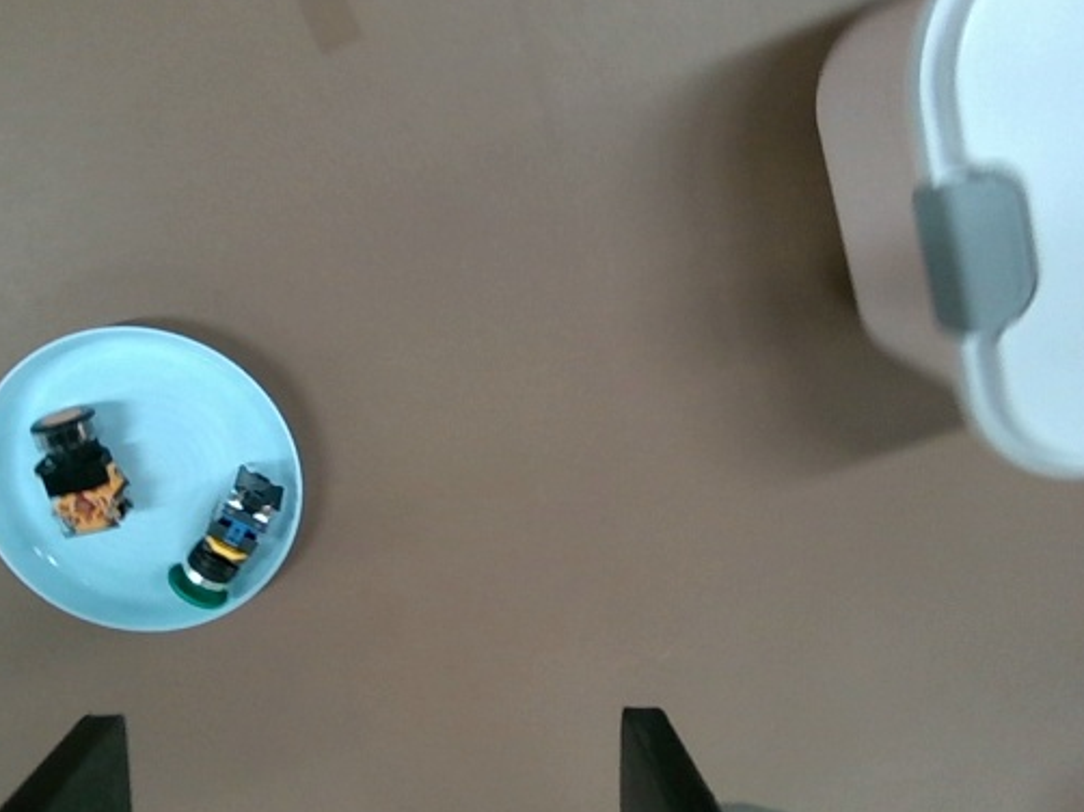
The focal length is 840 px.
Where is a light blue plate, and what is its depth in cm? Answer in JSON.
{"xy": [182, 415], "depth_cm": 48.2}
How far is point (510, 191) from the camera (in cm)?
46.0
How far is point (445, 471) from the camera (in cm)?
50.2
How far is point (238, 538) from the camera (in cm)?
47.0
